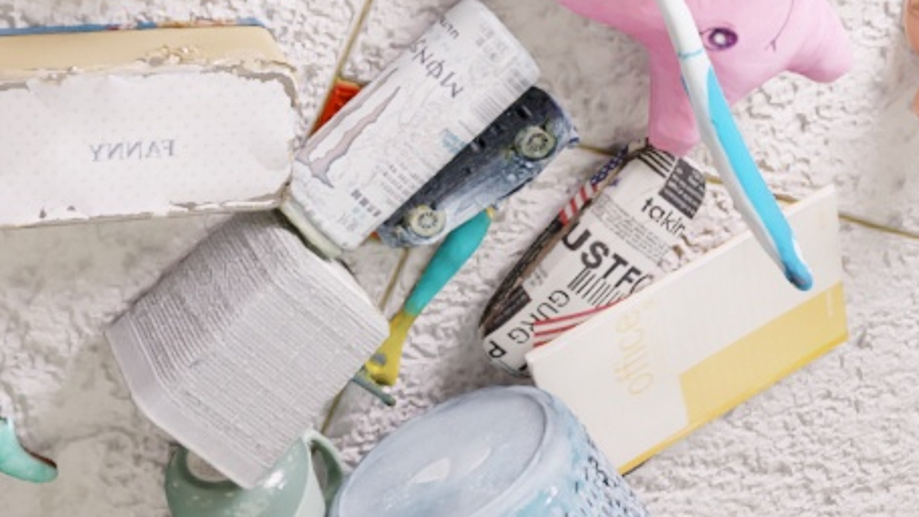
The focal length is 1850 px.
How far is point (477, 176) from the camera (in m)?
0.968
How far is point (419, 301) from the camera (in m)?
1.016
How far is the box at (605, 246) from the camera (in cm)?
104.5
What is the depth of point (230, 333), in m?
0.923
